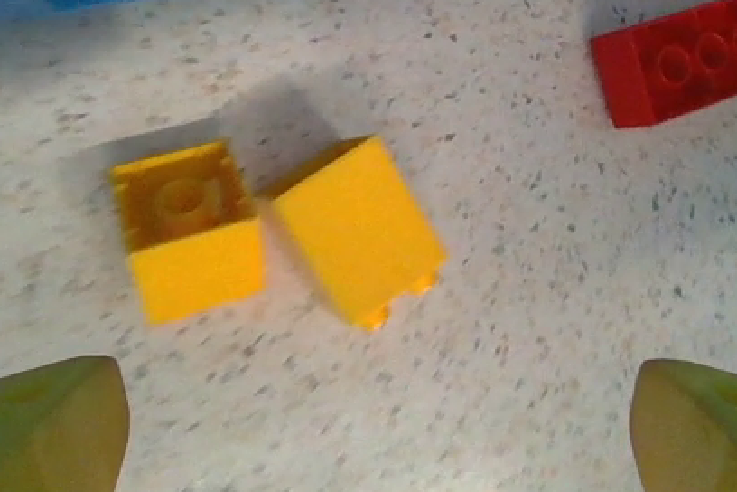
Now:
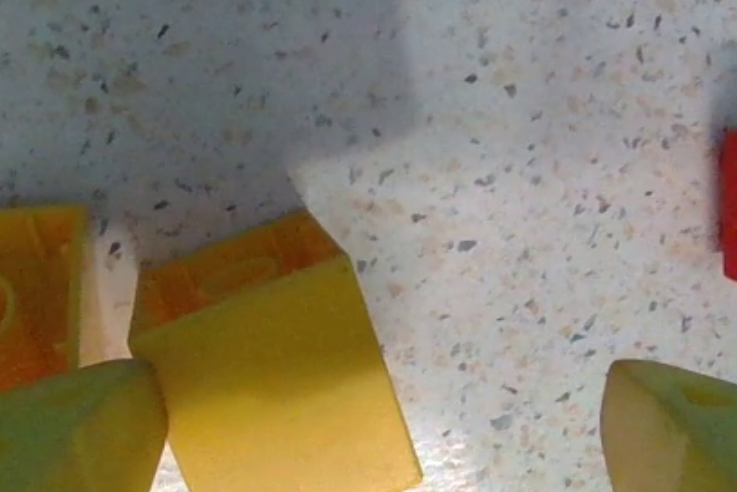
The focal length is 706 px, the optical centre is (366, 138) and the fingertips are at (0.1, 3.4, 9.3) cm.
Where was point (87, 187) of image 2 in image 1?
[220, 136]
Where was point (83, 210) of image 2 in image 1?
[227, 142]
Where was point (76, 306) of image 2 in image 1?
[242, 182]
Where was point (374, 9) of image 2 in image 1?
[363, 5]
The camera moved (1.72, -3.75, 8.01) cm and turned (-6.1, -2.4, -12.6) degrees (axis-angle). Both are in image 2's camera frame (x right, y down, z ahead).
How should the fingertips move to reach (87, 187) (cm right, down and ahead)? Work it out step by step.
In image 1: (220, 136)
Lens distortion: small
With the camera's turn undone = (220, 136) rotated by (6.1, 2.4, 12.6) degrees = (261, 33)
Parallax in x = 261 − 87 = 174 px
Pixels from centre = 261 − 366 = -105 px
Depth = (focal length × move right − pixels from centre × move ahead) / parallax = (706 × 1.72 − (-105) × 8.01) / 174 = (1214.32 − (-841.05)) / 174 = 2055.37 / 174 = 11.8 cm
Right of the camera = (x − centre x) × depth / focal length = (87 − 366) × 11.8 / 706 = -4.7 cm
Down from the camera = (y − centre y) × depth / focal length = (187 − 138) × 11.8 / 706 = 0.8 cm
Offset = (right, down, depth) − fingertips = (-4.7, 0.8, 11.8) − (0.1, 3.4, 9.3) = (-4.8, -2.6, 2.5) cm
Would the fingertips close on that exact spot? no
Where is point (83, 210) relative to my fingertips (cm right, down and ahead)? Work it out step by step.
In image 1: (227, 142)
Lens distortion: small
With the camera's turn undone = (227, 142) rotated by (6.1, 2.4, 12.6) degrees = (267, 40)
Parallax in x = 267 − 83 = 184 px
Pixels from centre = 267 − 366 = -99 px
Depth = (focal length × move right − pixels from centre × move ahead) / parallax = (706 × 1.72 − (-99) × 8.01) / 184 = (1214.32 − (-792.99)) / 184 = 2007.31 / 184 = 10.9 cm
Right of the camera = (x − centre x) × depth / focal length = (83 − 366) × 10.9 / 706 = -4.4 cm
Down from the camera = (y − centre y) × depth / focal length = (210 − 138) × 10.9 / 706 = 1.1 cm
Offset = (right, down, depth) − fingertips = (-4.4, 1.1, 10.9) − (0.1, 3.4, 9.3) = (-4.5, -2.3, 1.6) cm
Would the fingertips close on that exact spot? no
